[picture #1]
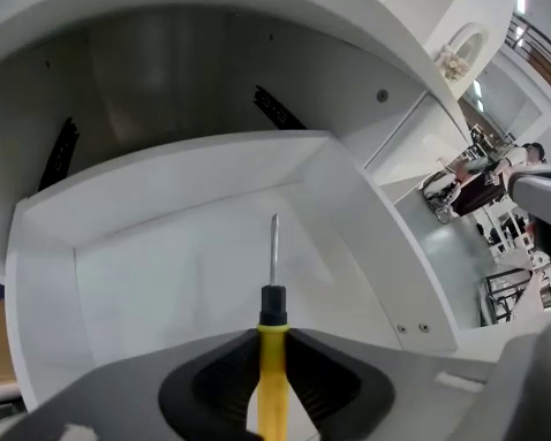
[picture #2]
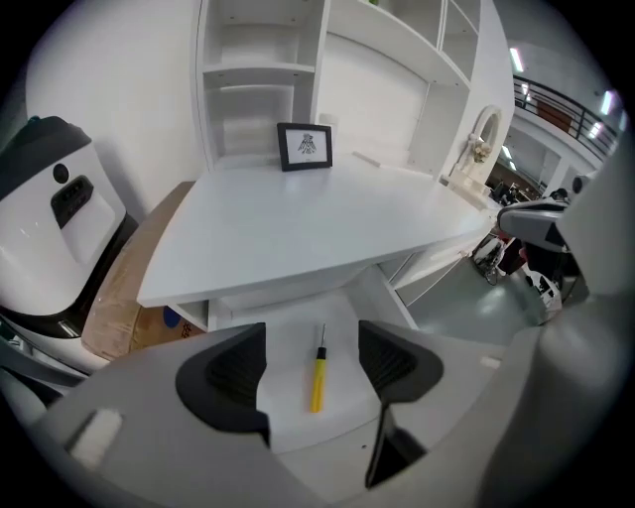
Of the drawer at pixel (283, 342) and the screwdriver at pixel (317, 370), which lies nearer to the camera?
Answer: the screwdriver
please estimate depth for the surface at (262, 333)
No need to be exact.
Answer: 0.08 m
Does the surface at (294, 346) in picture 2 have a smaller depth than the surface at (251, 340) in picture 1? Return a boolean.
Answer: false
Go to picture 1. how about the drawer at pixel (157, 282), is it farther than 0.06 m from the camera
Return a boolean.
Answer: true
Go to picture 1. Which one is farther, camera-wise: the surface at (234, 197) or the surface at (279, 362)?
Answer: the surface at (234, 197)
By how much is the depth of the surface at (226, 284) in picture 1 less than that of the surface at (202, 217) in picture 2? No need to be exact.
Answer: 0.03 m
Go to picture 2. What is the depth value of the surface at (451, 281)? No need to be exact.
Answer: 1.14 m
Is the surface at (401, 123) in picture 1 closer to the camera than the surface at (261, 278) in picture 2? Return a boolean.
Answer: false
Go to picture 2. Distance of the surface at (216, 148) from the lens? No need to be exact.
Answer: 0.34 m
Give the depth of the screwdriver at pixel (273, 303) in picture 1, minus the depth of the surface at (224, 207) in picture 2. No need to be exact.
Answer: -0.10 m
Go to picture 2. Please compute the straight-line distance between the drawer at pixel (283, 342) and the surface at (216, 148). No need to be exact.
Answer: 0.53 m
